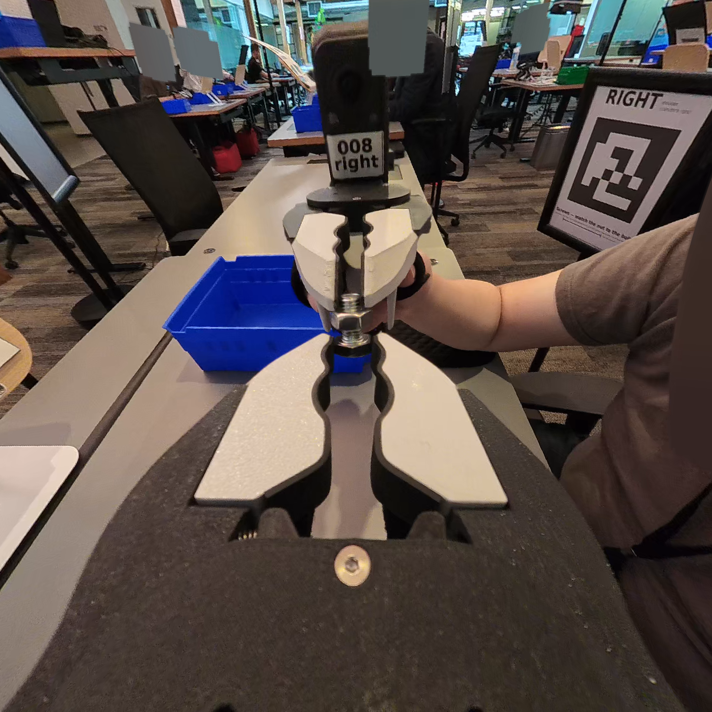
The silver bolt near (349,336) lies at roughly 13.3 centimeters from the camera.
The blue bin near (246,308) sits 61.3 centimeters from the camera.
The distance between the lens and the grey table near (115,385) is 47.8 centimeters.
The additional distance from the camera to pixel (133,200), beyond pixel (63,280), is 125.7 centimeters.
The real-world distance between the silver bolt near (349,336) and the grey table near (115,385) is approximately 51.7 centimeters.
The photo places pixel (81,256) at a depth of 248.0 centimeters.
